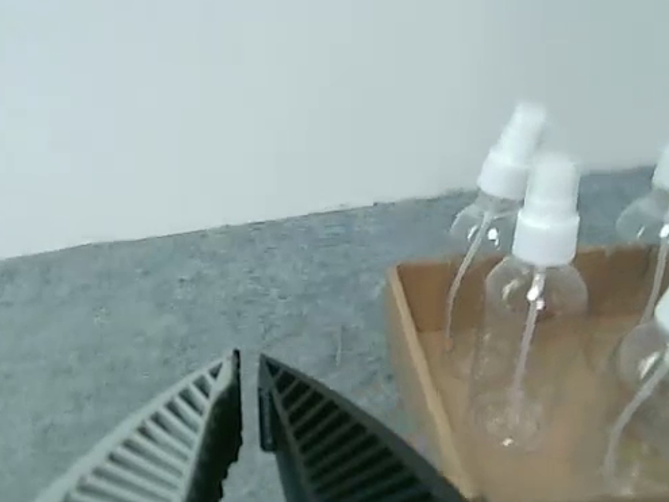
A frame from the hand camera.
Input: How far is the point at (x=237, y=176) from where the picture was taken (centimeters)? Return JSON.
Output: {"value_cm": 55.6}
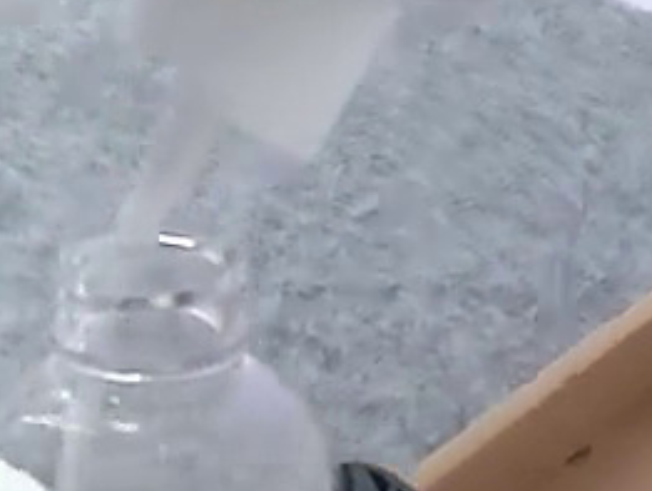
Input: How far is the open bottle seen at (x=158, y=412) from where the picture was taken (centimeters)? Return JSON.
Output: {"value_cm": 11.5}
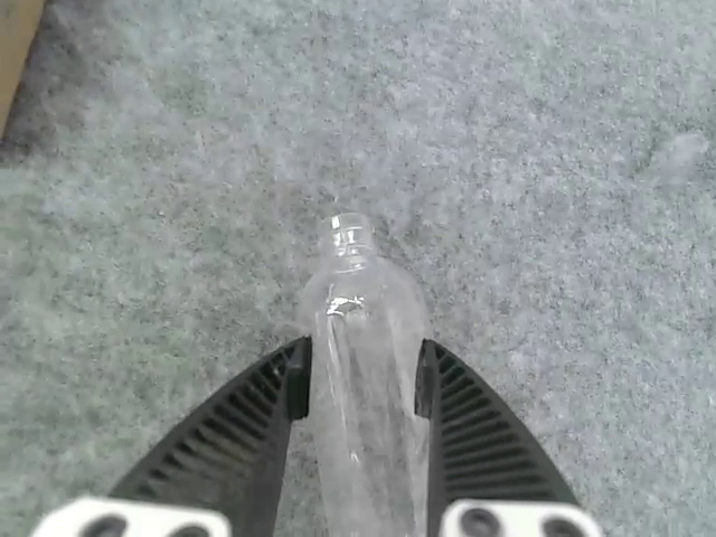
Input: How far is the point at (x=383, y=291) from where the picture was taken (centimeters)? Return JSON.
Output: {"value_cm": 17.6}
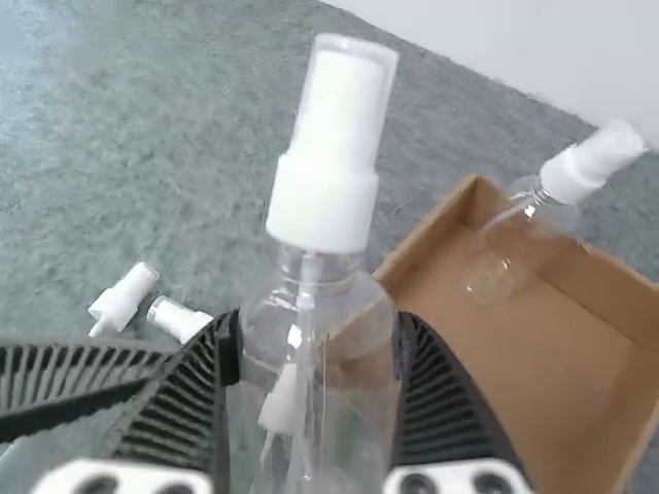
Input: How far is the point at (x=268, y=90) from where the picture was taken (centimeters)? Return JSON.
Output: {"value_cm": 48.6}
